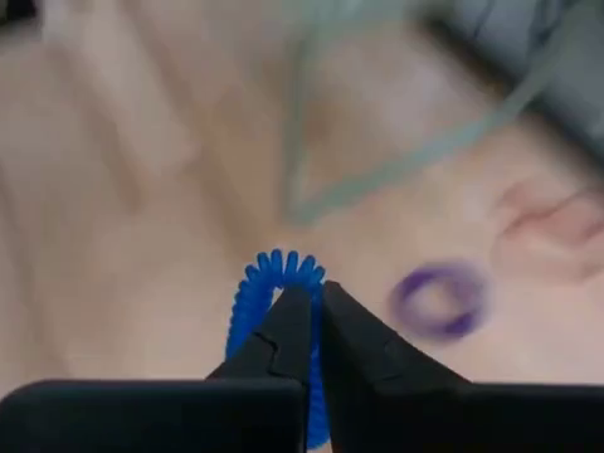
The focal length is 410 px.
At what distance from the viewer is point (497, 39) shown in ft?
1.169

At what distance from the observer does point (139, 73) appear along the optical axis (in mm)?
330

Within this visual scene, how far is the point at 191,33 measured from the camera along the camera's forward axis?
0.359 meters

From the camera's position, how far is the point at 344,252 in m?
0.269

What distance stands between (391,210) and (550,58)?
0.164m

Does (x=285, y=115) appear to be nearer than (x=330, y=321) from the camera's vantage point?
No

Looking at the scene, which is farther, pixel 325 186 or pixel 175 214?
pixel 325 186

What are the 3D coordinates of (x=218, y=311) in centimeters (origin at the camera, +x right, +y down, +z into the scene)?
(-5.1, 5.1, 24.3)

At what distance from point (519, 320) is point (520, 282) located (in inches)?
1.03

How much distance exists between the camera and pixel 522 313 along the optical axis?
260mm

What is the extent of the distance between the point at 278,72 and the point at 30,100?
0.200m

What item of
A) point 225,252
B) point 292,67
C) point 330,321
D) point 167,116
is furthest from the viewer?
point 292,67

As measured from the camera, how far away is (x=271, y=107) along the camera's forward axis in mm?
324

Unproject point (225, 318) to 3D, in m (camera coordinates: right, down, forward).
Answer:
(-0.046, 0.055, 0.241)

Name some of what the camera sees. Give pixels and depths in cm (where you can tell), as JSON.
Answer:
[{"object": "purple coil", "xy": [439, 300], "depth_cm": 25.7}, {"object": "blue coiled band", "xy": [263, 308]}]

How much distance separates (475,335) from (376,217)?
9.6 cm

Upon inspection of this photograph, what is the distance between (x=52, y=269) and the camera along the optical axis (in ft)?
0.802

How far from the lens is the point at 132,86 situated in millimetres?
324
